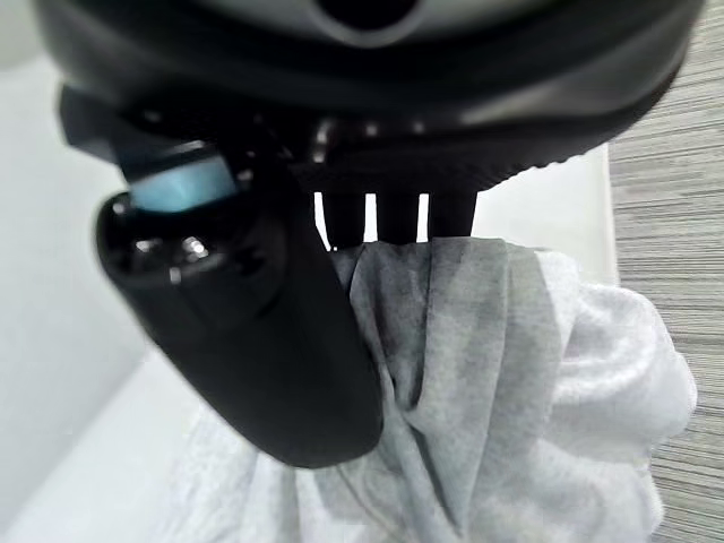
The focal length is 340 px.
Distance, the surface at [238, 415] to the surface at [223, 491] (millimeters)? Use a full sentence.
The surface at [223, 491] lies at a distance from the surface at [238, 415] of about 33 millimeters.
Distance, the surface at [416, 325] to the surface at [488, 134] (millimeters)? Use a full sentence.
The surface at [488, 134] lies at a distance from the surface at [416, 325] of about 43 millimeters.
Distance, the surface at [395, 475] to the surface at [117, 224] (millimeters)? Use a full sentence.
The surface at [117, 224] lies at a distance from the surface at [395, 475] of about 75 millimeters.
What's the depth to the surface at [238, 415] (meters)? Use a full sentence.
Along the camera's viewing axis, the surface at [238, 415] is 0.068 meters out.
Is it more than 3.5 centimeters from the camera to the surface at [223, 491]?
yep
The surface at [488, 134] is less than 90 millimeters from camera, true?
yep
